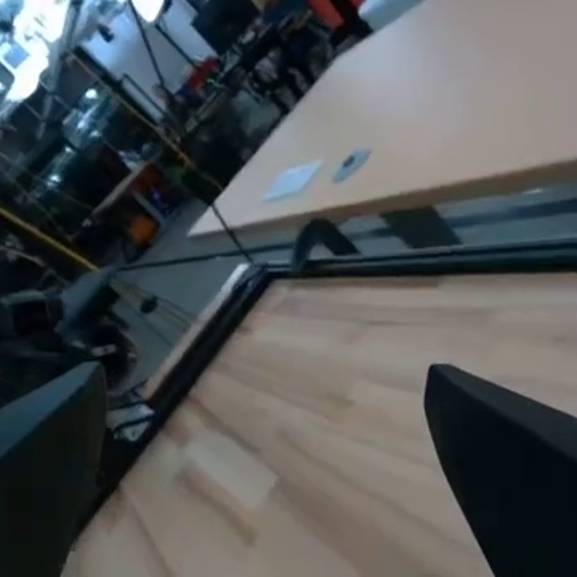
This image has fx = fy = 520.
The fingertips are 10.1 in off the table.
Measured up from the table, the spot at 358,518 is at 0.0 in.
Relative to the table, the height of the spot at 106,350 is 6.4 in.
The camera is 12.2 in above the table.
